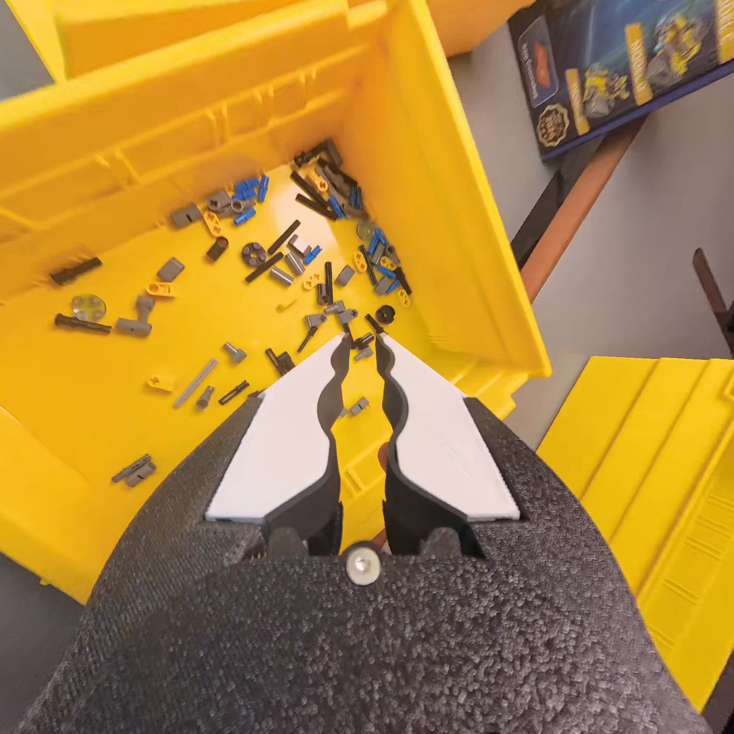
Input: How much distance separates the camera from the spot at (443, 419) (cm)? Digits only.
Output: 9
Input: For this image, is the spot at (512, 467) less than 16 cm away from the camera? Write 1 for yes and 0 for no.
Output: 1
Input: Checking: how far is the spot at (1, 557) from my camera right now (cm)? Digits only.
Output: 19
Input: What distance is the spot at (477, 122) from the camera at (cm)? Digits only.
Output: 27
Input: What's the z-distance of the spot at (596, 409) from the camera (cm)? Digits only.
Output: 25
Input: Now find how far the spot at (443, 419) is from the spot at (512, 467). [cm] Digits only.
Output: 2
